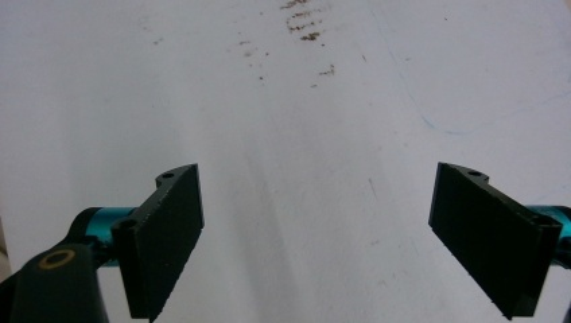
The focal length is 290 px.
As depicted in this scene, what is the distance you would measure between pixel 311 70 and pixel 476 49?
15.5 centimetres

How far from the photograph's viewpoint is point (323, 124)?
22.5 cm

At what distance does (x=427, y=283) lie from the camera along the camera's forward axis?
209mm

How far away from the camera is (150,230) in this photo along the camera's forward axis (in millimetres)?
68

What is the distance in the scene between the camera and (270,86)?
225mm

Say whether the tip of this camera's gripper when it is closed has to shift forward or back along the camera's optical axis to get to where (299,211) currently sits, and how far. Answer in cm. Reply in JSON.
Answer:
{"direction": "forward", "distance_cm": 9.5}

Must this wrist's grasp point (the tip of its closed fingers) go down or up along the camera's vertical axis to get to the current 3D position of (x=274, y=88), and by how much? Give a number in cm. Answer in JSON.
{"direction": "up", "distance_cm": 6.3}

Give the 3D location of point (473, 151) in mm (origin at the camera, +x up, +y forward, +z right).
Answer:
(8, 238, 154)

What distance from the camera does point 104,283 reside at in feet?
0.59

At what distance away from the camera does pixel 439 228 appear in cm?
10.0

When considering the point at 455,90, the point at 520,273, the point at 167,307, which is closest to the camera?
the point at 520,273

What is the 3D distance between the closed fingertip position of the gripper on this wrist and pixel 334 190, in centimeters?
10.7

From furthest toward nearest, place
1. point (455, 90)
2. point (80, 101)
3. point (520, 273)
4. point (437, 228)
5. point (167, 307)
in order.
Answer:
point (455, 90), point (80, 101), point (167, 307), point (437, 228), point (520, 273)

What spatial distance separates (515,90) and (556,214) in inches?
9.36

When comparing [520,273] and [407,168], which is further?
[407,168]

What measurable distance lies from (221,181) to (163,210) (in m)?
0.13

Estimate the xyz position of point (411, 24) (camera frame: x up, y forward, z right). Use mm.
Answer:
(121, 257, 112)

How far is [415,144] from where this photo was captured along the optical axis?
232 mm

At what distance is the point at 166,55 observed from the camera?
0.22 metres

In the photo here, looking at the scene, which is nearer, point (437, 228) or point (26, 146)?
point (437, 228)

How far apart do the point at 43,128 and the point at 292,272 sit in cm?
19.4

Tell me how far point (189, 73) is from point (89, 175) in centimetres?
9.9

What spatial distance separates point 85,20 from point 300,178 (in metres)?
0.20

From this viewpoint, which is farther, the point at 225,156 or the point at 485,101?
the point at 485,101

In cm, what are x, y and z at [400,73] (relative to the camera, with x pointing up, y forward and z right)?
(7.4, 24.4, 9.7)

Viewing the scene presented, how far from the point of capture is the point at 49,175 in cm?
19.0

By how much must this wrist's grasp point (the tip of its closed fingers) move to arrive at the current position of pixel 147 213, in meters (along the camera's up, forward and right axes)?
(-0.006, -0.043, -0.042)
